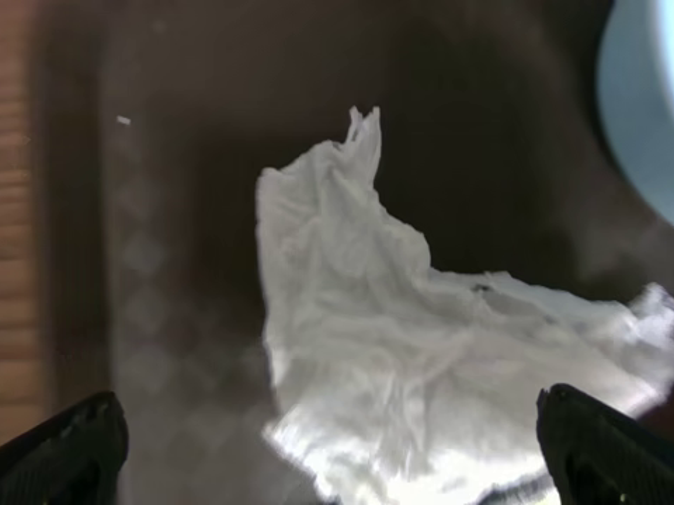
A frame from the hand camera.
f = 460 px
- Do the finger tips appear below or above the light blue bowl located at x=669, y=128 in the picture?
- below
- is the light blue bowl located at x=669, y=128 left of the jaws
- no
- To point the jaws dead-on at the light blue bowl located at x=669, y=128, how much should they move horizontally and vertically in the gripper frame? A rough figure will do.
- 0.07 meters right, 0.06 meters up
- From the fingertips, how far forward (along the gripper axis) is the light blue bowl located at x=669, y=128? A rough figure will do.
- approx. 0.02 meters
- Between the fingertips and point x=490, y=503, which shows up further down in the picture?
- point x=490, y=503
